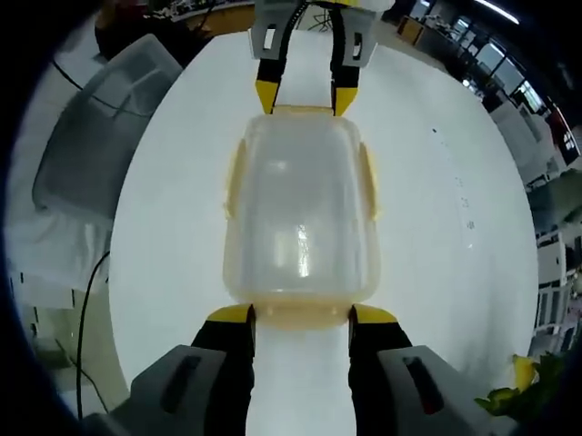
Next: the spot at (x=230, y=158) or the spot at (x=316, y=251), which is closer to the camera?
the spot at (x=316, y=251)
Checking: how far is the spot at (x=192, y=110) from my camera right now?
25.9 cm
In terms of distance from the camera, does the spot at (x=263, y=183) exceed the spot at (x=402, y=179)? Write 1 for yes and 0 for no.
0
